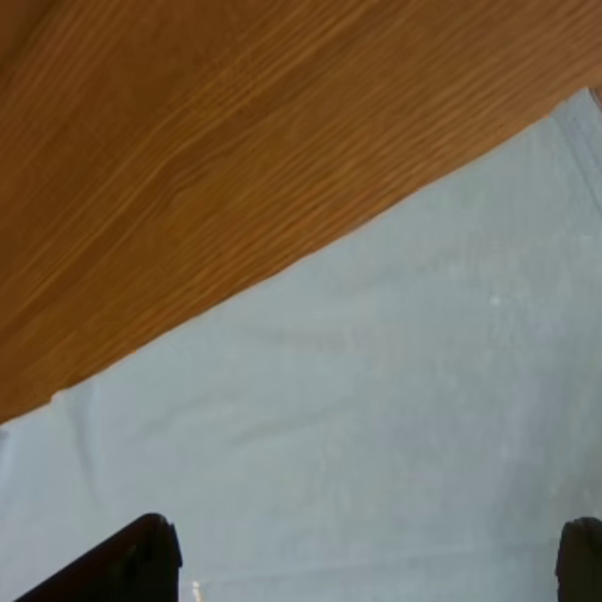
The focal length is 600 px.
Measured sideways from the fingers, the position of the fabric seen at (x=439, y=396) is 3.0 centimeters right.
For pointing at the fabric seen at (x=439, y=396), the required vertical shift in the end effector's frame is down.
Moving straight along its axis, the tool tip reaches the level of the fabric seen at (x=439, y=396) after 14.5 centimeters.
